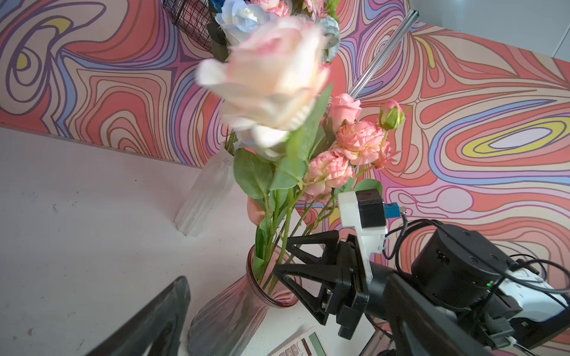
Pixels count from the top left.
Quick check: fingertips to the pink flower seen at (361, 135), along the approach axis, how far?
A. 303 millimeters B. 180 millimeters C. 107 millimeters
B
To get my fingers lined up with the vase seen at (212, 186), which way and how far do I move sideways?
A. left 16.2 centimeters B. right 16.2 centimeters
A
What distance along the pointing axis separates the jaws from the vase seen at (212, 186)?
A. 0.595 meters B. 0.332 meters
B
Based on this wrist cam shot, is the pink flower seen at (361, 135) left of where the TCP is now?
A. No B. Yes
A
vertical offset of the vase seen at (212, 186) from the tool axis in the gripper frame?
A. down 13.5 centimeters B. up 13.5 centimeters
A
